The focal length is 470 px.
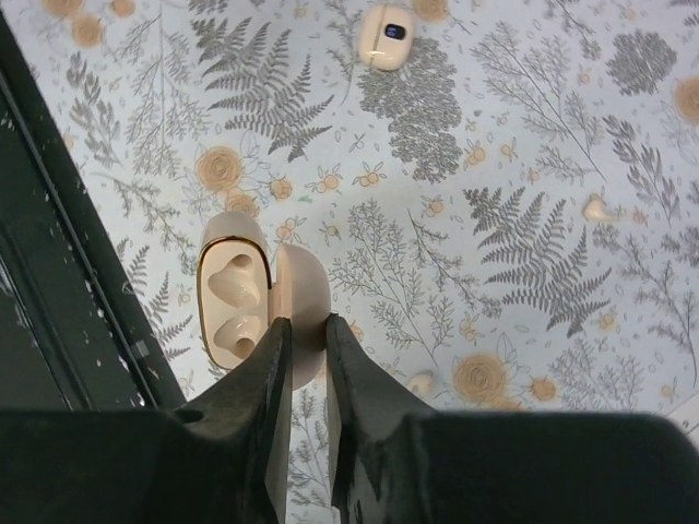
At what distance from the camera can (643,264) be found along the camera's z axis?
0.432m

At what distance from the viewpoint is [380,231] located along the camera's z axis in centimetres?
41.6

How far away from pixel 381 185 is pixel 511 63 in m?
0.160

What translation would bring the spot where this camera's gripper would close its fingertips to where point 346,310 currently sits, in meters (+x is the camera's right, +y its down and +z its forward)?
(0.010, 0.022, 0.262)

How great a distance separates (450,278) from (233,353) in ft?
0.962

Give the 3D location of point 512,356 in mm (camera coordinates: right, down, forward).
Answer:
(140, 82, 419)

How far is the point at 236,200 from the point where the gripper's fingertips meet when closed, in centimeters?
28.4

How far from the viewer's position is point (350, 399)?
0.083m

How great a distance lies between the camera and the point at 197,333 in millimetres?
399

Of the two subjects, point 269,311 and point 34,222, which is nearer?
point 269,311

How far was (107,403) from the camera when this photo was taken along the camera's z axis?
1.277ft

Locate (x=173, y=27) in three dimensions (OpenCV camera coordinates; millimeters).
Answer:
(-159, -211, 413)

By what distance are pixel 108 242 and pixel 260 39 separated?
0.226 metres

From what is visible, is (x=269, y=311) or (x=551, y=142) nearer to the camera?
(x=269, y=311)

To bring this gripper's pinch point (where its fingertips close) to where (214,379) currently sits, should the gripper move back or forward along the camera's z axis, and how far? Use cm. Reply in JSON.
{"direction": "forward", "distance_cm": 25.0}

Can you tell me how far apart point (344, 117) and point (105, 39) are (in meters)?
0.227

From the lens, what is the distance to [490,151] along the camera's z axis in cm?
42.8

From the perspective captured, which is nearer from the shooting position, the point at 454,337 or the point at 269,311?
the point at 269,311

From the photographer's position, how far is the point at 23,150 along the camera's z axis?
0.397 m

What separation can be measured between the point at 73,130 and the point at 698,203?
557 mm

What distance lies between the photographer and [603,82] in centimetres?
43.9

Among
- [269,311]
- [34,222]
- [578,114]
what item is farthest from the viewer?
[578,114]

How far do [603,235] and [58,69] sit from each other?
1.662ft

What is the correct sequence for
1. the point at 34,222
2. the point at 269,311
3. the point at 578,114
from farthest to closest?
1. the point at 578,114
2. the point at 34,222
3. the point at 269,311

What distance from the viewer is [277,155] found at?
0.413 m

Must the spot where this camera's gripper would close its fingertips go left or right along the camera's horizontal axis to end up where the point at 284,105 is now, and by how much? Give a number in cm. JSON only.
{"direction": "left", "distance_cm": 4.5}

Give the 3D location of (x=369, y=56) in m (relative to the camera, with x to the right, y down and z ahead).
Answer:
(0.017, -0.176, 0.406)
